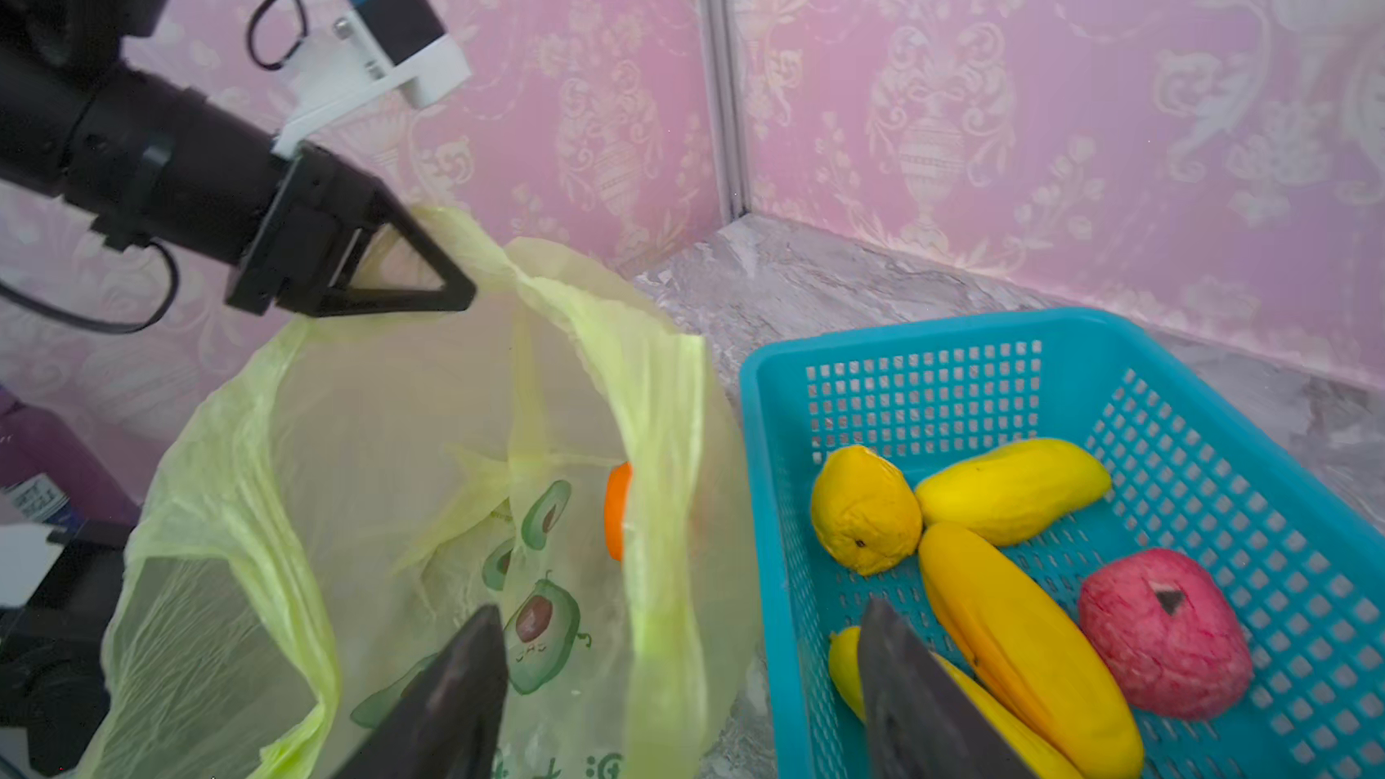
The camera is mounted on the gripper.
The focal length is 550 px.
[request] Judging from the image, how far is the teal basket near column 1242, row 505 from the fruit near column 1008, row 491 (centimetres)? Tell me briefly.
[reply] 10.4 centimeters
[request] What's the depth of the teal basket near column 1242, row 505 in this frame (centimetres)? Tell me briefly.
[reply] 28.2 centimeters, roughly.
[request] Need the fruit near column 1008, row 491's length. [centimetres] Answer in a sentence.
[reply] It measures roughly 11.5 centimeters.
